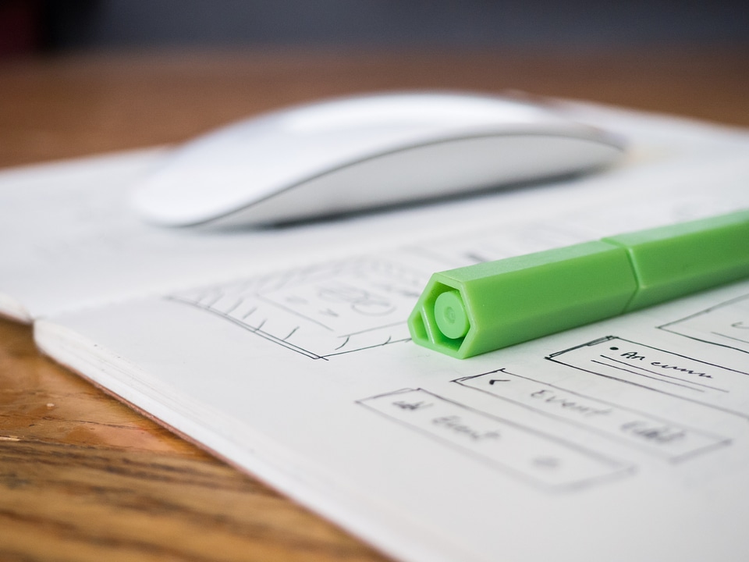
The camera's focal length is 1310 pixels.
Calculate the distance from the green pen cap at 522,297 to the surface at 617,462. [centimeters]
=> 3.7
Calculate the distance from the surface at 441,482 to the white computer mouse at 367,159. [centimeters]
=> 12.5
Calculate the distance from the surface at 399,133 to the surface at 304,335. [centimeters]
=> 8.7
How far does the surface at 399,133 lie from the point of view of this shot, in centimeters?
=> 28.2
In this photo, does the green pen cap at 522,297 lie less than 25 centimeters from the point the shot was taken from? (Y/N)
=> Y
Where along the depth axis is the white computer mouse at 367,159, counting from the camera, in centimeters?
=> 27.5
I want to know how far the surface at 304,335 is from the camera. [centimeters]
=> 20.6
